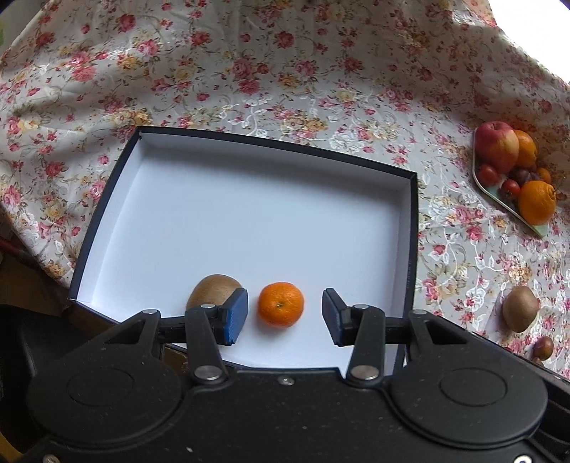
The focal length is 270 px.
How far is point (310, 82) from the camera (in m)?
0.345
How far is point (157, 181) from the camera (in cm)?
28.1
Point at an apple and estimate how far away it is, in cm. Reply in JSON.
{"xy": [496, 146], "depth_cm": 26.5}
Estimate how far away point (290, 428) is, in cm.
4.3
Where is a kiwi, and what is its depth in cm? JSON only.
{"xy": [210, 290], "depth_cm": 20.5}
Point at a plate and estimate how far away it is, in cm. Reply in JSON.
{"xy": [499, 194], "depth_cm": 30.1}
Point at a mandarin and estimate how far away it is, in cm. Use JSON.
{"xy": [280, 305], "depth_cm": 21.2}
